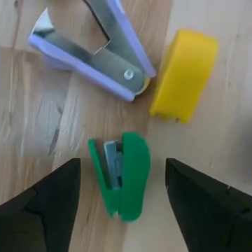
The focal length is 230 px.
Any idea how far the surface at <13, 98> is from the small green stapler at <123, 175>? A rough figure will do.
=> ~7 cm
For this image, is the surface at <236, 65> less than 7 cm away from the camera? Return a boolean.
=> False
Find the distance between the small green stapler at <123, 175> and the camera. A rough figure will do.
=> Looks like 10 cm.
